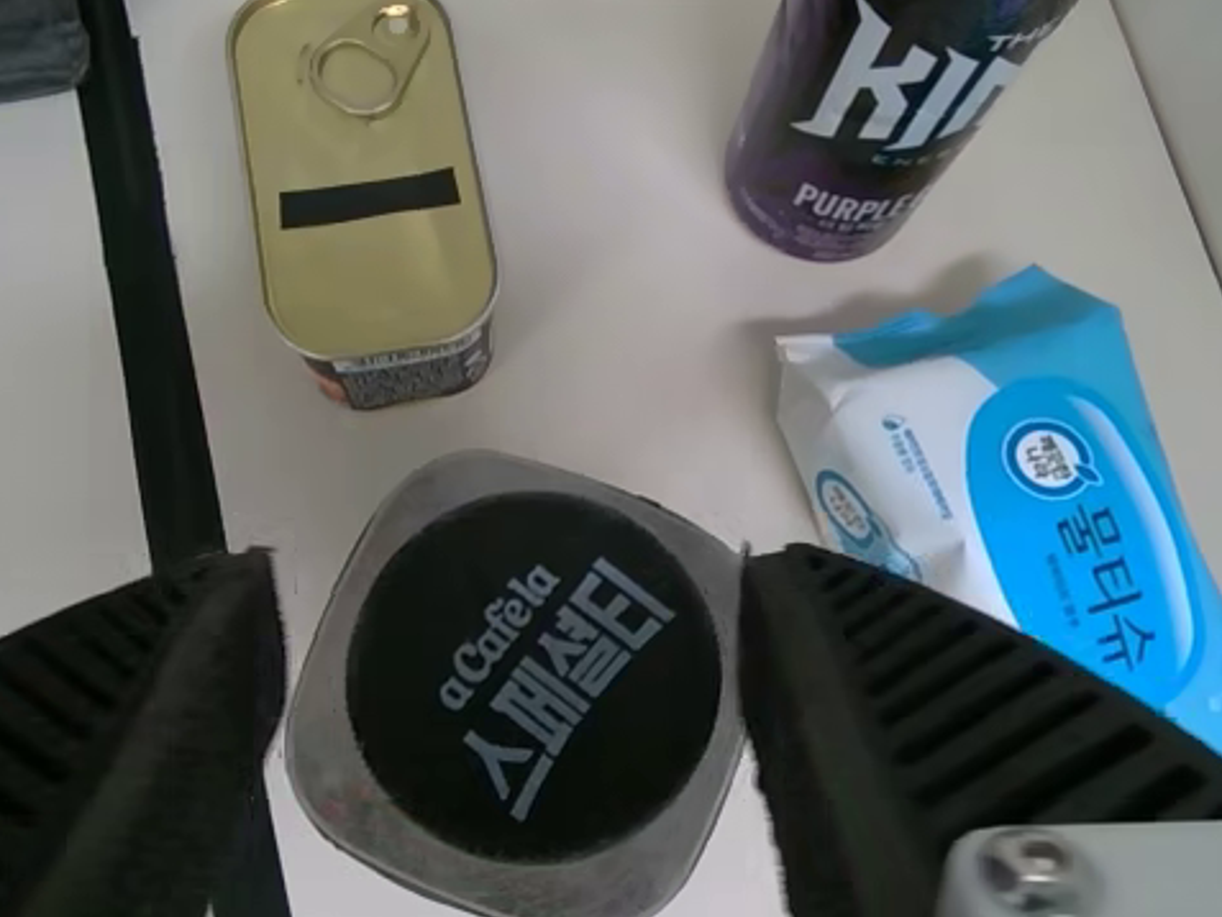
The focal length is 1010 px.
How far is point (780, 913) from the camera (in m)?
0.260
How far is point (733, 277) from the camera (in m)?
0.297
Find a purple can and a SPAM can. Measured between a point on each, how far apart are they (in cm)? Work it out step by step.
Purple can: pixel (920, 1), depth ≈ 19.2 cm
SPAM can: pixel (367, 198), depth ≈ 24.4 cm
Gap in the image plane ≈ 11.9 cm
Depth gap = 24.4 - 19.2 = 5.2 cm
Straight-line distance = √(gap in the image plane² + depth gap²) = √(11.9² + 5.2²) = 13.0 cm
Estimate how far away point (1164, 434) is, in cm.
29.8
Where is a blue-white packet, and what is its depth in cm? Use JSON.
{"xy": [977, 454], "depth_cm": 23.4}
